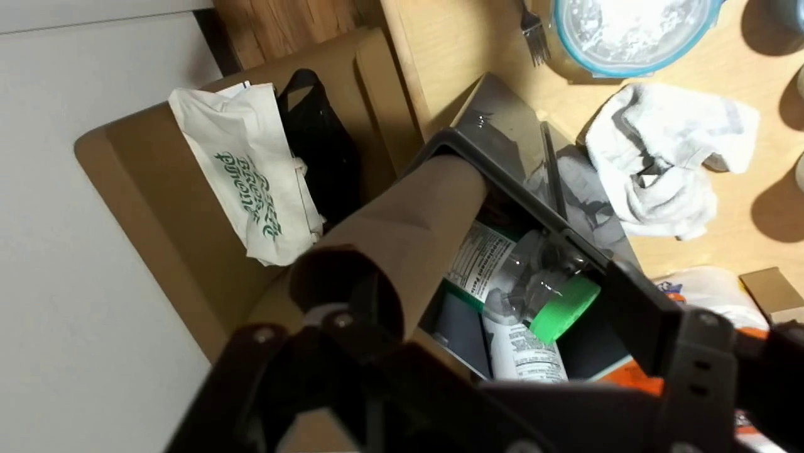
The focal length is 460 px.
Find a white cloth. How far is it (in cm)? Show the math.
Location: (666, 128)
Edges: (650, 235), (681, 89)
Apparent size = √((681 − 650)² + (235 − 89)²) = 149 px
True size ≈ 18.6 cm
Distance = focal length × true size ÷ apparent size = 460 × 18.6 ÷ 149 = 57.4 cm
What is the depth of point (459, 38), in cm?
59.4
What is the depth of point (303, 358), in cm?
11.2
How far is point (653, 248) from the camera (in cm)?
67.1
